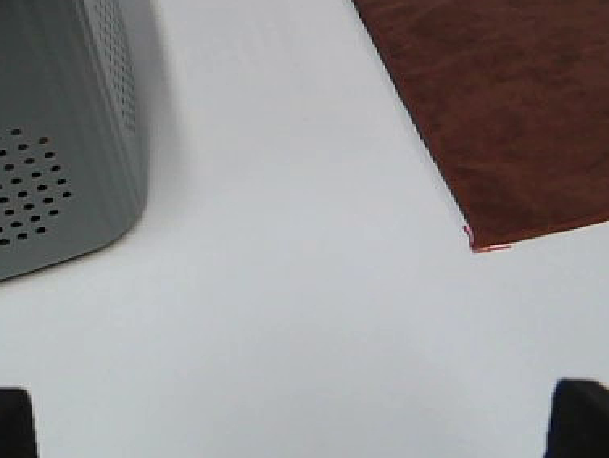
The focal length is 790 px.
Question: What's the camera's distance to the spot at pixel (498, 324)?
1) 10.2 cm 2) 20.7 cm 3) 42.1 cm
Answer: 3

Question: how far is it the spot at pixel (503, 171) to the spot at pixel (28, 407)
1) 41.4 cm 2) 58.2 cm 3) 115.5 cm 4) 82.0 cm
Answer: 1

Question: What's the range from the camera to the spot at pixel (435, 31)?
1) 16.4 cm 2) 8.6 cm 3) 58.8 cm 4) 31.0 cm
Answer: 3

